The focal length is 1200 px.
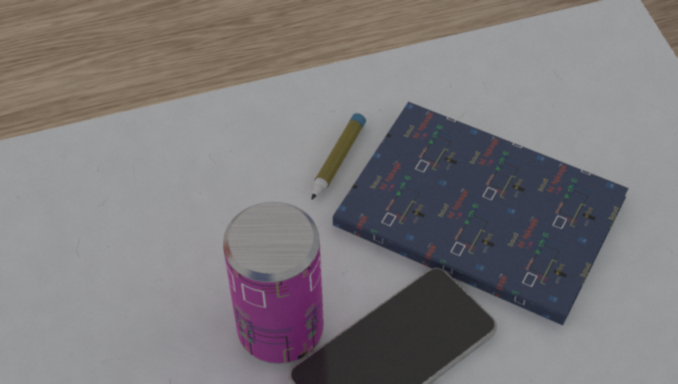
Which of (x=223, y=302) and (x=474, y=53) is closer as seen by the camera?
(x=223, y=302)

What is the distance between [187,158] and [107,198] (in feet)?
0.245

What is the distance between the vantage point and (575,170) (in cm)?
98.3

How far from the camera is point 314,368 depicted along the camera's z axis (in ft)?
2.898

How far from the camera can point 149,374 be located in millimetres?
891

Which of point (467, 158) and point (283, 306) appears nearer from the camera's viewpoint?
point (283, 306)

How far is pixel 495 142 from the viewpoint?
1002 mm

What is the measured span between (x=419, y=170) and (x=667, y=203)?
0.203m

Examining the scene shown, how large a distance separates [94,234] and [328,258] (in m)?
0.190

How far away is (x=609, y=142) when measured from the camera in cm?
101.6

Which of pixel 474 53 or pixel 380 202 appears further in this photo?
pixel 474 53

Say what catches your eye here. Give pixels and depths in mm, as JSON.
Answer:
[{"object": "marker", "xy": [338, 154], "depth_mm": 997}, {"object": "book", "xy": [483, 210], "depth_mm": 960}]

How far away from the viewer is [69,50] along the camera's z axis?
2.171 metres

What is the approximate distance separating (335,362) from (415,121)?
0.237 meters

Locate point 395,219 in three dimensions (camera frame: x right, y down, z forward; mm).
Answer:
(45, 22, 956)

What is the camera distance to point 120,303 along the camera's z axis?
3.046ft

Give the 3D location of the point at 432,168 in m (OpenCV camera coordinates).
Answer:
(0.077, -0.019, 0.986)

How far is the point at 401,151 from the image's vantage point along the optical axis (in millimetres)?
997
